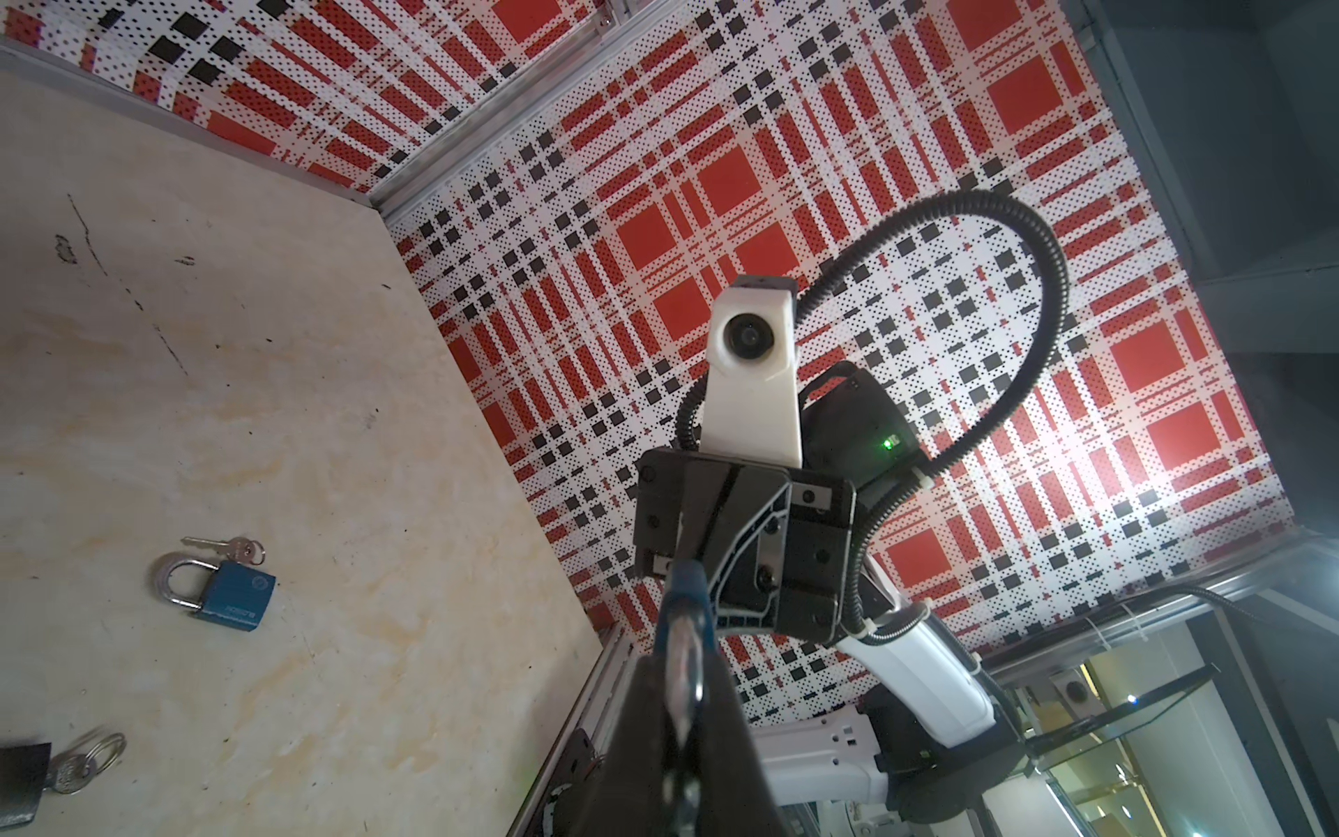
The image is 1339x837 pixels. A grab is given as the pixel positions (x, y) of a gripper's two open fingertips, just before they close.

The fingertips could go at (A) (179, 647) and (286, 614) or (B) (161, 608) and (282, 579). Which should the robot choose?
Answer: B

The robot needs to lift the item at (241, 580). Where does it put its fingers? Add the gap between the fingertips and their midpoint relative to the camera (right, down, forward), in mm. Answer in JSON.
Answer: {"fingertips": [[176, 581], [274, 612]], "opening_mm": 62, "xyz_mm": [-313, 119, 326]}

